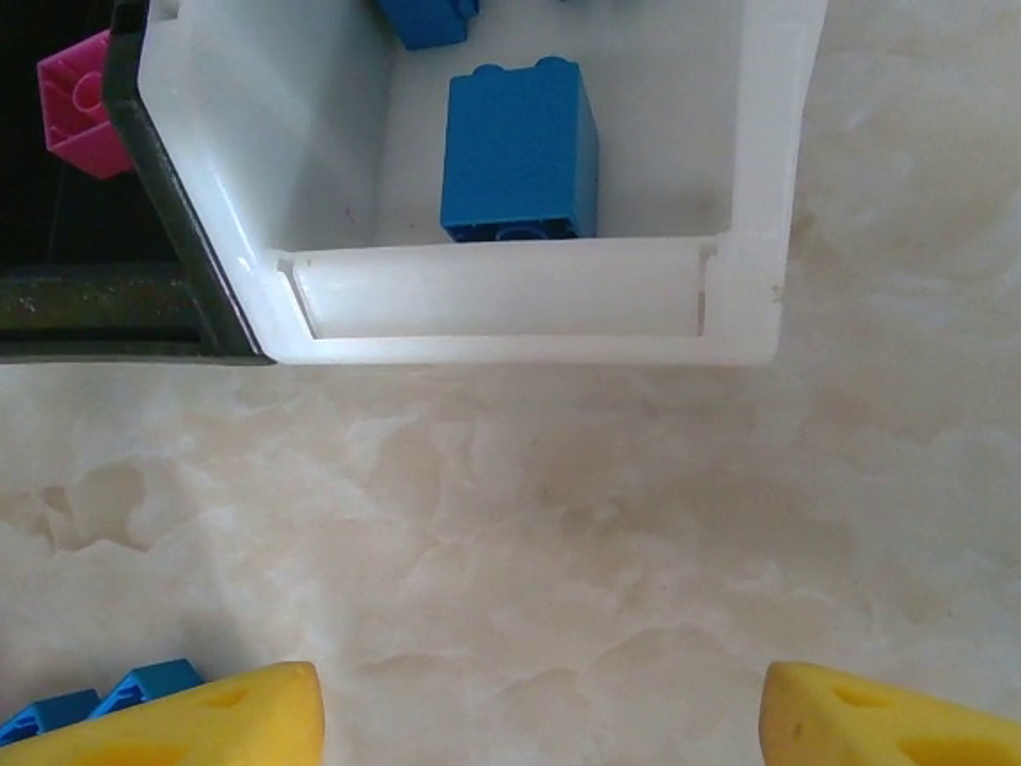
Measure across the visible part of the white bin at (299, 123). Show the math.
Real size ≈ 12.2 cm
Edge pixels: (183, 182), (792, 182)
Apparent size = 792 − 183 = 609 px
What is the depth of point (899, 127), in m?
0.174
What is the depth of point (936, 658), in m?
0.154
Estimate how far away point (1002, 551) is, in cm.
15.4
